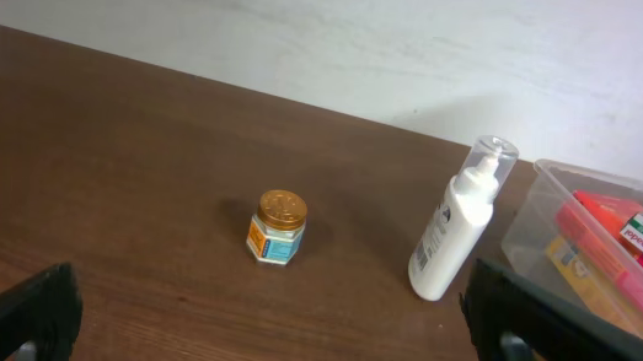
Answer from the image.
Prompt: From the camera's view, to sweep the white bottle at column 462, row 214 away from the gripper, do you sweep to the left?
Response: no

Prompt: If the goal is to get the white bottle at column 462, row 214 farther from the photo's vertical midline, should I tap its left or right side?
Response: left

